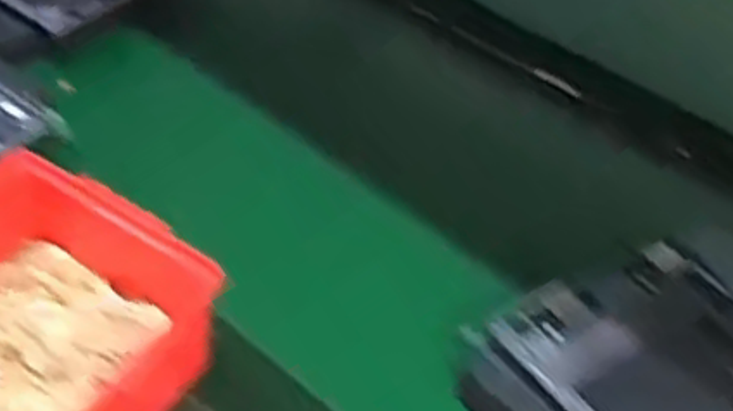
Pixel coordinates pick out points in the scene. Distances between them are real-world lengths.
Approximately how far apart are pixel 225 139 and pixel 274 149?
30mm

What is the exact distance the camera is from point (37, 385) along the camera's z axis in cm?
42.5

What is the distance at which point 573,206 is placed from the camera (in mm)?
792

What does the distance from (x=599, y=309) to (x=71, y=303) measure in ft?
0.81

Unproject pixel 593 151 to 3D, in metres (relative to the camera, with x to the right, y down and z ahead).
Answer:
(0.157, -0.040, 0.787)

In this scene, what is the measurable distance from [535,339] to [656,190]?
1.016 ft

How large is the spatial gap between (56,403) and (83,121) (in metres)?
0.23

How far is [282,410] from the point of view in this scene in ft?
1.54

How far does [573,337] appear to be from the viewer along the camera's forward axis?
502 millimetres

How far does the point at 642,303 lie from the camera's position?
20.77 inches

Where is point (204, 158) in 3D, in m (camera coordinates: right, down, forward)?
(-0.096, -0.028, 0.604)

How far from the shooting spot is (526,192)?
2.660ft

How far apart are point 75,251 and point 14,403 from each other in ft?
0.31

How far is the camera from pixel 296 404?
0.47 metres

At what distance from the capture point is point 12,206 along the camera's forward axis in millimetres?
458

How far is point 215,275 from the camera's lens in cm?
42.9

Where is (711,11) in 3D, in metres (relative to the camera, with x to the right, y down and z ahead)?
(0.273, -0.160, 0.908)
